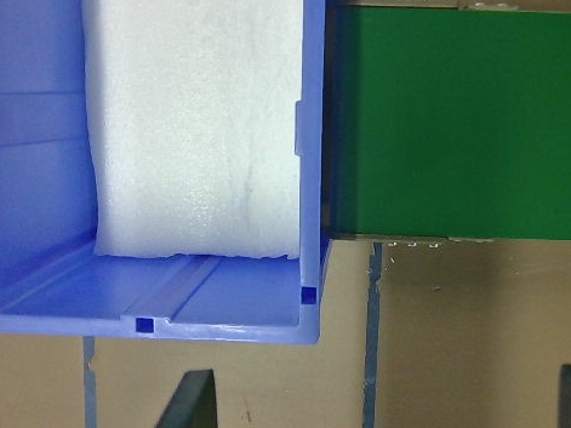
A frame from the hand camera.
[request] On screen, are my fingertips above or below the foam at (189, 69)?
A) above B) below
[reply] B
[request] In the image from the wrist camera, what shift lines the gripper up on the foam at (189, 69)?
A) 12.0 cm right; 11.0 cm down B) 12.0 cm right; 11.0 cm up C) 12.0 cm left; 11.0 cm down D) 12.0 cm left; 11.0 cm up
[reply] D
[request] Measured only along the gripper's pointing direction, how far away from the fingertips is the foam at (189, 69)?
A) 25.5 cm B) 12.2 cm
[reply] A
